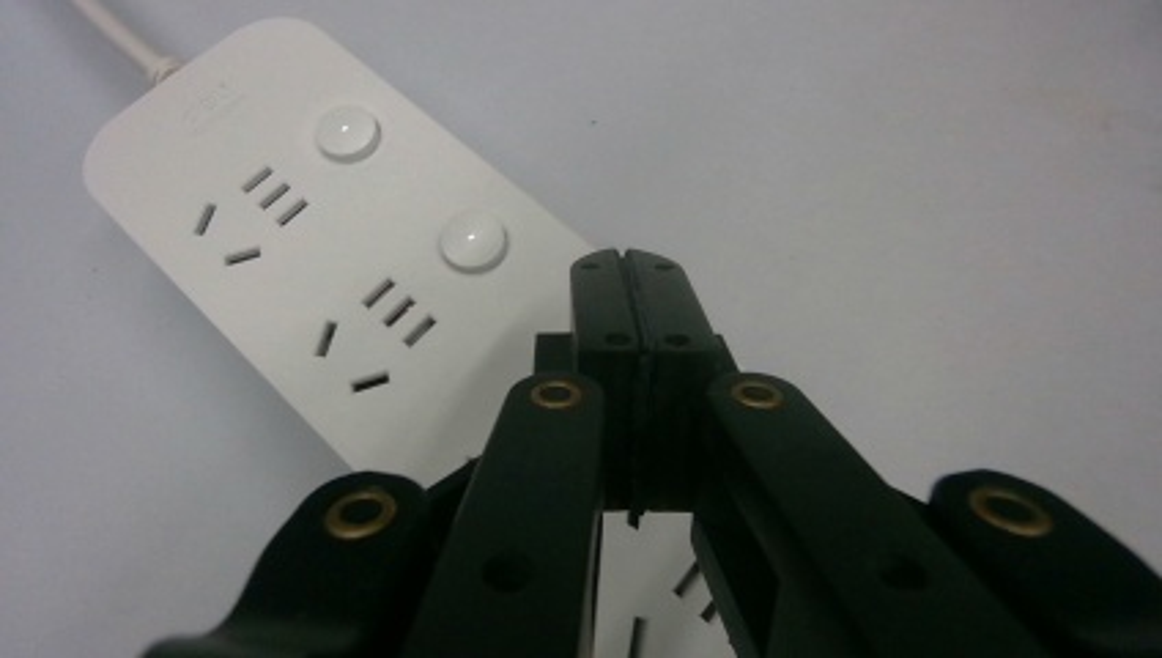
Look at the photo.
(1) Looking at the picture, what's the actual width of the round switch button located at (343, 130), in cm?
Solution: 1.5 cm
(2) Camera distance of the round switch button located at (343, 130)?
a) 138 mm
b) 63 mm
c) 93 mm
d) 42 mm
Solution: a
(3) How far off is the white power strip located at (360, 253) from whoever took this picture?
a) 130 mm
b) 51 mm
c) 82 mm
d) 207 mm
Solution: a
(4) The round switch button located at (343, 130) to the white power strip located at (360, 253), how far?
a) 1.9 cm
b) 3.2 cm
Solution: b
